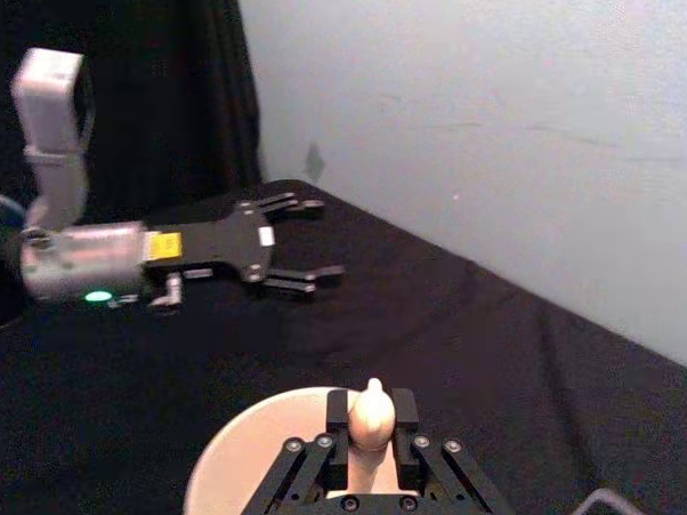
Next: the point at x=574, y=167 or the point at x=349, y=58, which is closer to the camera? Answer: point at x=574, y=167
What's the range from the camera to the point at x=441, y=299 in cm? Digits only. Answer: 49.9
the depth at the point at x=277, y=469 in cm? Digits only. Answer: 12.1
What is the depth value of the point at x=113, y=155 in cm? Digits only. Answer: 87.1
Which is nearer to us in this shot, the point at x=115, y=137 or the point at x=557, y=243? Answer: point at x=557, y=243
